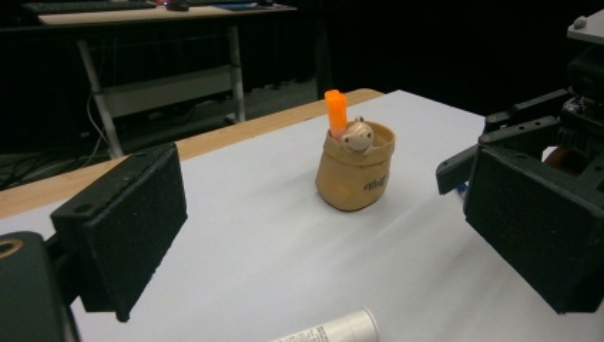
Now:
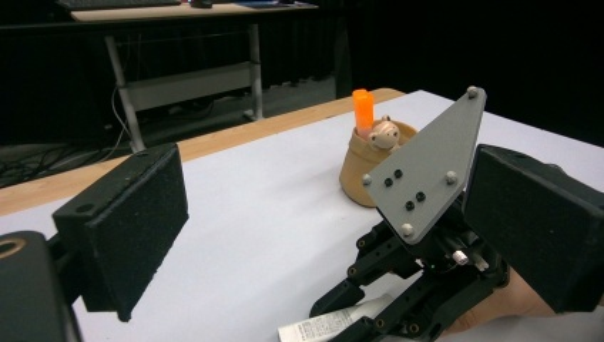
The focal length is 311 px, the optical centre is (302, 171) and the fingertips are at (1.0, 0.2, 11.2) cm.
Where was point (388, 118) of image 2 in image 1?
[361, 120]
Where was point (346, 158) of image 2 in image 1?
[322, 161]
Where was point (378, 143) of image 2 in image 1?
[351, 145]
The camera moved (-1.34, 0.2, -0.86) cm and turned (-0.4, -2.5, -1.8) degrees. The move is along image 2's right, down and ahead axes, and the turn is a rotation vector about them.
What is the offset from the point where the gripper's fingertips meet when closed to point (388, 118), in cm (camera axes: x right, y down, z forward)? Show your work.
Match in image 1: (361, 120)
Lens distortion: small
With the camera's turn undone = (361, 120) rotated by (0.4, 2.5, 1.8) degrees = (377, 119)
Shift in x = 377 - 388 = -11 px
Pixels from centre = 377 - 302 = 75 px
Depth = (focal length * move right - pixels from centre * move ahead) / shift = (311 * (-1.34) - 75 * (-0.86)) / (-11) = (-416.74 - (-64.5)) / (-11) = -352.24 / (-11) = 32.0 cm
Right of the camera = (x - centre x) * depth / focal length = (388 - 302) * 32.0 / 311 = 8.8 cm
Down from the camera = (y - centre y) * depth / focal length = (118 - 171) * 32.0 / 311 = -5.5 cm
From the fingertips = (right, down, depth) - fingertips = (8.8, -5.5, 32.0) - (1.0, 0.2, 11.2) = (7.8, -5.7, 20.8) cm
Between the fingers? no
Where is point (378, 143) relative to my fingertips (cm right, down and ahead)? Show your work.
Match in image 1: (351, 145)
Lens distortion: small
With the camera's turn undone = (351, 145) rotated by (0.4, 2.5, 1.8) degrees = (366, 144)
Shift in x = 366 - 378 = -12 px
Pixels from centre = 366 - 302 = 64 px
Depth = (focal length * move right - pixels from centre * move ahead) / shift = (311 * (-1.34) - 64 * (-0.86)) / (-12) = (-416.74 - (-55.04)) / (-12) = -361.7 / (-12) = 30.1 cm
Right of the camera = (x - centre x) * depth / focal length = (378 - 302) * 30.1 / 311 = 7.4 cm
Down from the camera = (y - centre y) * depth / focal length = (143 - 171) * 30.1 / 311 = -2.7 cm
From the fingertips = (right, down, depth) - fingertips = (7.4, -2.7, 30.1) - (1.0, 0.2, 11.2) = (6.4, -2.9, 18.9) cm
Between the fingers? no
